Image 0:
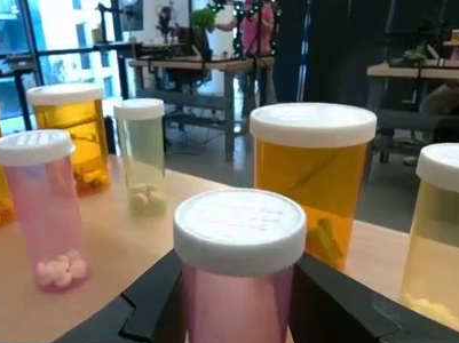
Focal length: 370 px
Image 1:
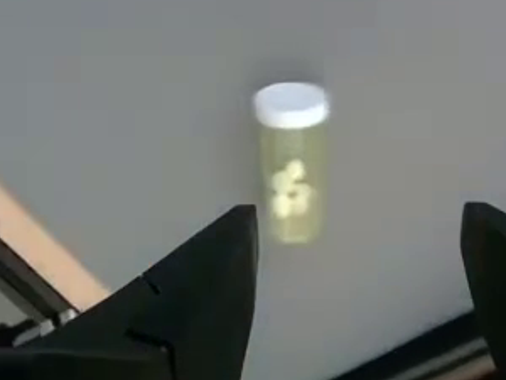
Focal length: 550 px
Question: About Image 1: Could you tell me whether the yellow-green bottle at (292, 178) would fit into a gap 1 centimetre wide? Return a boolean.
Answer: false

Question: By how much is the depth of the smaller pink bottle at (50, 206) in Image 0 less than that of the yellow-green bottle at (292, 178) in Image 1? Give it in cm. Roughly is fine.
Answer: 7 centimetres

